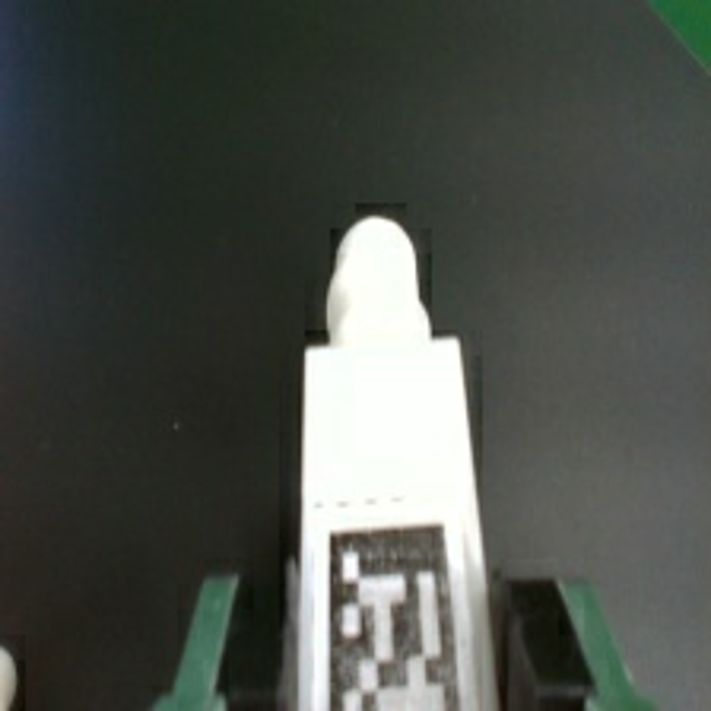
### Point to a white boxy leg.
<388, 477>

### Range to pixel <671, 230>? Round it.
15 cm

